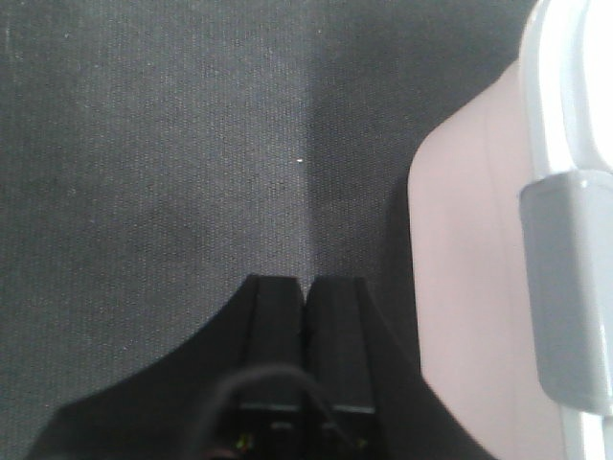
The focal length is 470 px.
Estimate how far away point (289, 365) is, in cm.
7.9
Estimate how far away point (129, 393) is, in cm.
6.6
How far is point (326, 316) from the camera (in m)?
0.094
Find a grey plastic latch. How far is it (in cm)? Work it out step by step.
Position in the image: (567, 208)
Endpoints: (567, 172), (567, 404)
Apparent size = 404 − 172 = 232 px
Real size ≈ 6.5 cm
Distance from the camera = focal length × real size / apparent size = 470 × 6.5 / 232 = 13.2 cm
